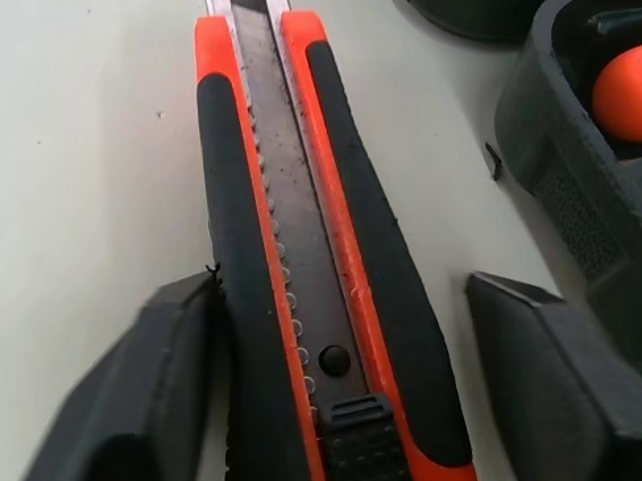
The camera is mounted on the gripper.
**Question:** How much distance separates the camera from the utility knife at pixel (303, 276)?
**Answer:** 9.6 centimeters or so.

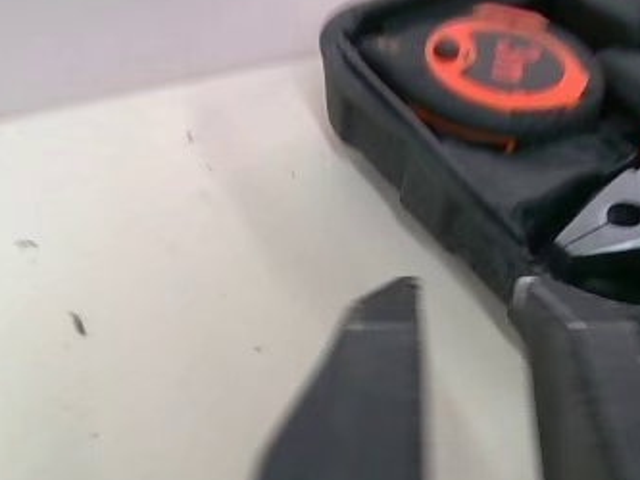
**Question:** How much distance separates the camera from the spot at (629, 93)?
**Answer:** 20.7 centimeters or so.

